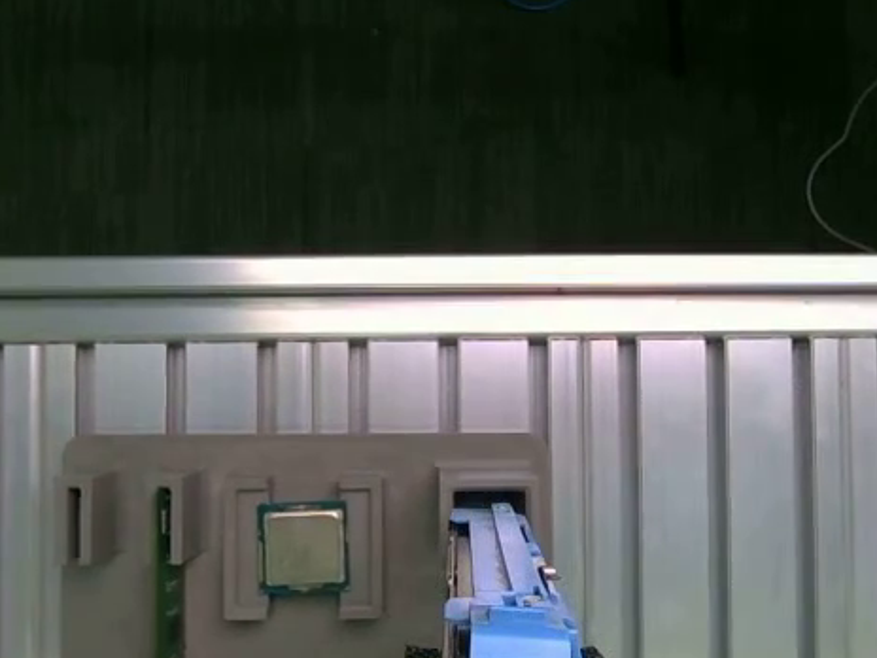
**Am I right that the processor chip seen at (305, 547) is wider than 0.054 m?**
No

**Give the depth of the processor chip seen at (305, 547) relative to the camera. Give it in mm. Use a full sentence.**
From the viewpoint of this photo, the processor chip seen at (305, 547) is 302 mm away.

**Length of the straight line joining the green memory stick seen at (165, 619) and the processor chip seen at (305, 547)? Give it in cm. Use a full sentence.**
The estimated distance from the processor chip seen at (305, 547) to the green memory stick seen at (165, 619) is 6.1 cm.

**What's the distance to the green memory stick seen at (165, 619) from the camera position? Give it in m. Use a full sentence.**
Along the camera's viewing axis, the green memory stick seen at (165, 619) is 0.294 m out.

